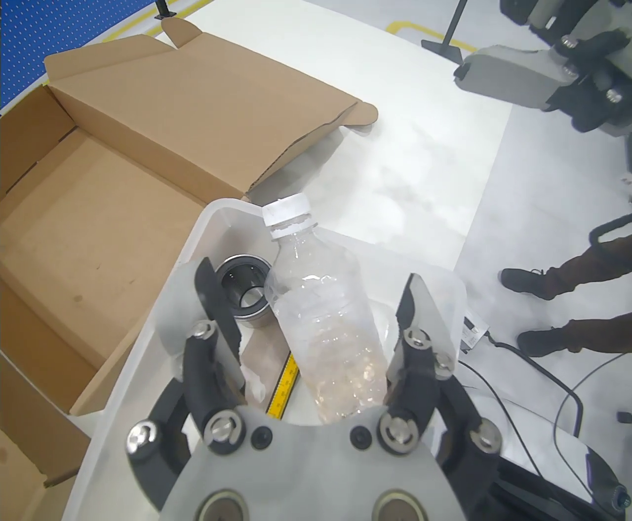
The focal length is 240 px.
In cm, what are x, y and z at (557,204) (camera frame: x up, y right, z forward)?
(35.7, 132.6, 117.7)

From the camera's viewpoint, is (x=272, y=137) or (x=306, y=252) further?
(x=272, y=137)

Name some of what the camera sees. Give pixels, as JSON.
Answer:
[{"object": "clear bin", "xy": [197, 233]}, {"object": "plastic bottle", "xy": [319, 316]}]

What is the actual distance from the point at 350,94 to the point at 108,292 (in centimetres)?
41.5

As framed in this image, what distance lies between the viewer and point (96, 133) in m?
0.289

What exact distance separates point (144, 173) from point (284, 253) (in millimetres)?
261

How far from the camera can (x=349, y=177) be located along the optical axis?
0.303 m

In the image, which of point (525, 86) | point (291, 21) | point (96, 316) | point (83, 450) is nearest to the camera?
point (525, 86)

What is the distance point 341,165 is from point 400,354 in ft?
0.913

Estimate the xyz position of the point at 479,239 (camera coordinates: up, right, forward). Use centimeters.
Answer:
(14.7, 79.4, 109.4)

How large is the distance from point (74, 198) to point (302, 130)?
0.289 meters

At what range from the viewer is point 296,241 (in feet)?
0.468

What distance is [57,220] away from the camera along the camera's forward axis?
0.849 feet

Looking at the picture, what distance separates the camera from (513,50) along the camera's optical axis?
97 mm

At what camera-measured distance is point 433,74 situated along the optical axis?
15.01 inches

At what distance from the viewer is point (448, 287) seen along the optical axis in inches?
6.75

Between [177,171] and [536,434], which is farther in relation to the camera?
[536,434]

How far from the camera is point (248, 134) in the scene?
0.254 meters
